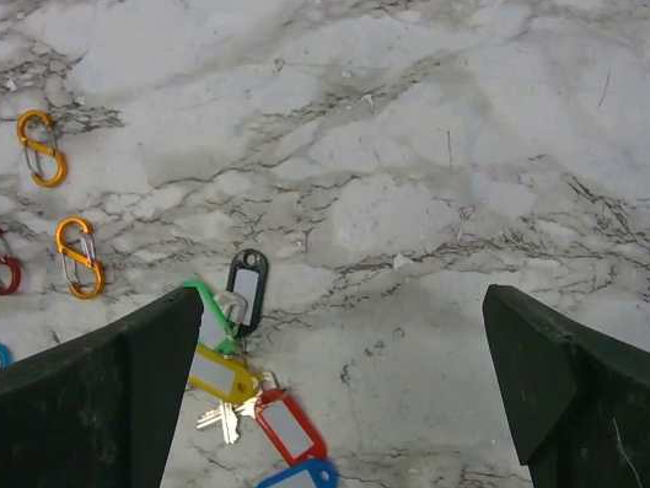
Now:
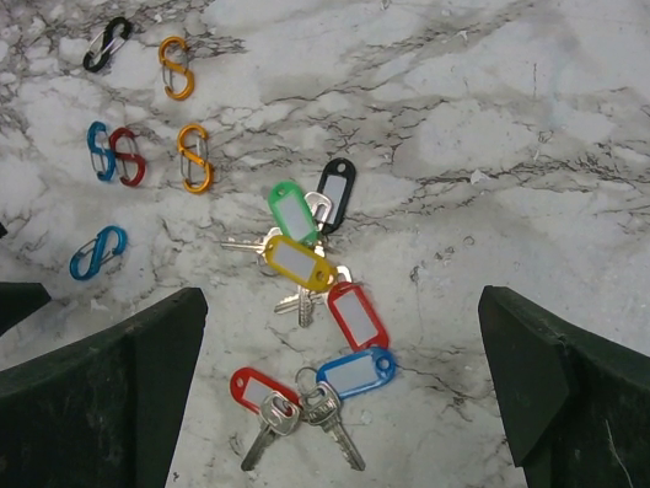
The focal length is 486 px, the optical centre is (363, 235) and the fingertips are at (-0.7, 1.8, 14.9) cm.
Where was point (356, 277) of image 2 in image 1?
[282, 382]
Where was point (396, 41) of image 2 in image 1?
[295, 108]
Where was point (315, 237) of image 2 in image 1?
[231, 344]
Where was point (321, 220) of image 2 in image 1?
[235, 322]
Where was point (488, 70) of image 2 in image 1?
[399, 140]
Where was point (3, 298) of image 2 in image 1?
out of view
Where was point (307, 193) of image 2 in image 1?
[217, 294]
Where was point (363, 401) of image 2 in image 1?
out of view
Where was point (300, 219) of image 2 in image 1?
[212, 323]
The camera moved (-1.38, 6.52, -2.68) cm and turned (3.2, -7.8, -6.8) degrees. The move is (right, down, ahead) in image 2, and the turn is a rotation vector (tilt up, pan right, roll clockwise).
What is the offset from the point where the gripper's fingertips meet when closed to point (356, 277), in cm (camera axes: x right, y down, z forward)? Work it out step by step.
Same point in image 1: (282, 382)
Lens distortion: small
Corrected for the turn = (282, 382) rotated by (-3.2, 7.8, 6.8) degrees = (330, 403)
Disparity in y = 403 - 277 = 126 px
Pixels from centre = 403 - 235 = 168 px
Depth = (focal length * move down - pixels from centre * move ahead) / disparity = (486 * 6.52 - 168 * (-2.68)) / 126 = (3168.72 - (-450.24)) / 126 = 3618.96 / 126 = 28.7 cm
Right of the camera = (x - centre x) * depth / focal length = (356 - 363) * 28.7 / 486 = -0.4 cm
Down from the camera = (y - centre y) * depth / focal length = (277 - 235) * 28.7 / 486 = 2.5 cm
Offset = (right, down, depth) - fingertips = (-0.4, 2.5, 28.7) - (-0.7, 1.8, 14.9) = (0.3, 0.7, 13.8) cm
Would the fingertips close on that exact spot? no
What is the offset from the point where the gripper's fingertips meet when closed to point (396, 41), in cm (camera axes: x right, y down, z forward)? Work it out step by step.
Same point in image 1: (295, 108)
Lens distortion: small
Corrected for the turn = (295, 108) rotated by (-3.2, 7.8, 6.8) degrees = (375, 134)
Disparity in y = 134 - 41 = 93 px
Pixels from centre = 134 - 235 = -101 px
Depth = (focal length * move down - pixels from centre * move ahead) / disparity = (486 * 6.52 - (-101) * (-2.68)) / 93 = (3168.72 - 270.68) / 93 = 2898.04 / 93 = 31.2 cm
Right of the camera = (x - centre x) * depth / focal length = (396 - 363) * 31.2 / 486 = 2.1 cm
Down from the camera = (y - centre y) * depth / focal length = (41 - 235) * 31.2 / 486 = -12.5 cm
Offset = (right, down, depth) - fingertips = (2.1, -12.5, 31.2) - (-0.7, 1.8, 14.9) = (2.8, -14.3, 16.3) cm
Would the fingertips close on that exact spot? no
